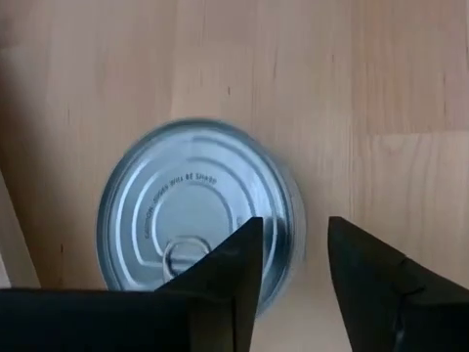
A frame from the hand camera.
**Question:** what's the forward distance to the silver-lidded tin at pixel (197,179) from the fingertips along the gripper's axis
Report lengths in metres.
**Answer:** approximately 0.017 m

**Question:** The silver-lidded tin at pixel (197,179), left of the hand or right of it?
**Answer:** left

